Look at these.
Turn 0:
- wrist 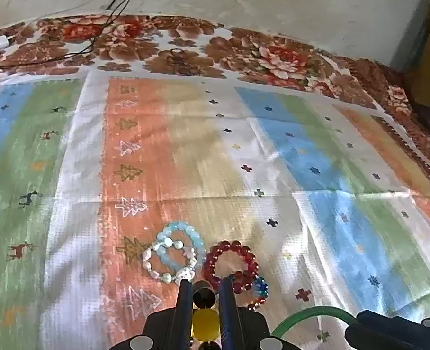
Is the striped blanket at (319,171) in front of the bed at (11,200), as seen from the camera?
No

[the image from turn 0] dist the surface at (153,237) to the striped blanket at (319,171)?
About 340 mm

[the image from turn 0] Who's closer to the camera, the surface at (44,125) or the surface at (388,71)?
The surface at (44,125)

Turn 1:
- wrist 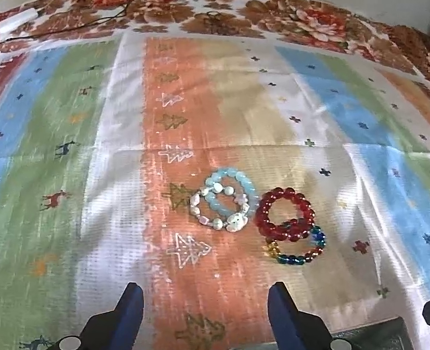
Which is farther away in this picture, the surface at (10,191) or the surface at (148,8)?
The surface at (148,8)

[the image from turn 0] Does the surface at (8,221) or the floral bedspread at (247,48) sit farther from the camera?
The floral bedspread at (247,48)

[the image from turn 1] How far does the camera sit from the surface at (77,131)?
About 368 mm

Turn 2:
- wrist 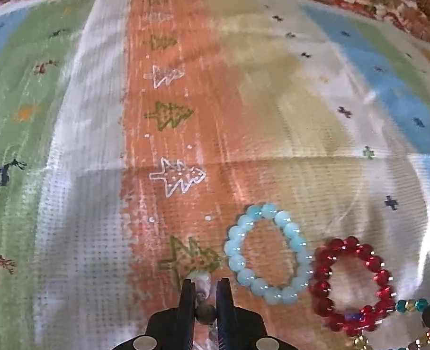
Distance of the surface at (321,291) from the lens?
About 180 mm

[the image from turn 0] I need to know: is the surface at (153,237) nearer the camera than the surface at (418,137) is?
Yes

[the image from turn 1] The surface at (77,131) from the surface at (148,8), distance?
About 585 mm

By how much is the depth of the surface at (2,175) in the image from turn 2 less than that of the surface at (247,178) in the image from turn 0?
270 mm

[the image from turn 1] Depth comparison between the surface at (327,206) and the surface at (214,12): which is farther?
The surface at (214,12)

